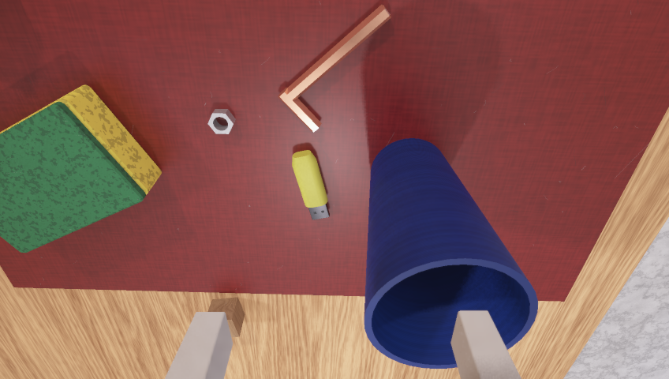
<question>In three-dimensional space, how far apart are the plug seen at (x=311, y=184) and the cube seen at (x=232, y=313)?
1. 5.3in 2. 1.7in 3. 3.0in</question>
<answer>1.</answer>
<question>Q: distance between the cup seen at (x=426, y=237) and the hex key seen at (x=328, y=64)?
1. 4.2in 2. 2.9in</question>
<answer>1.</answer>
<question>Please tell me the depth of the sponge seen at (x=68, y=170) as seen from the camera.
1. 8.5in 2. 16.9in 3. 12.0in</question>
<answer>1.</answer>
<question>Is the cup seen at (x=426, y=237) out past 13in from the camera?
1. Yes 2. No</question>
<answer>2.</answer>
